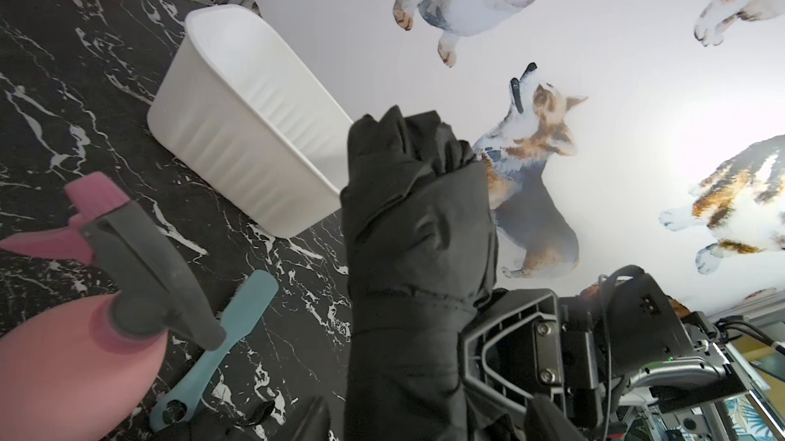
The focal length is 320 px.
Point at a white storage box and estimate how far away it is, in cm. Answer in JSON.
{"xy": [243, 115], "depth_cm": 32.4}
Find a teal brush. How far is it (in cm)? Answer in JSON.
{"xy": [255, 292], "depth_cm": 35.8}
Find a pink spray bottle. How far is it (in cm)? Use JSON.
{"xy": [67, 372], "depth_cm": 15.8}
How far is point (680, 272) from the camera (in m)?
0.650
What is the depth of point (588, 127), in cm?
59.1
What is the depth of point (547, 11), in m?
0.540
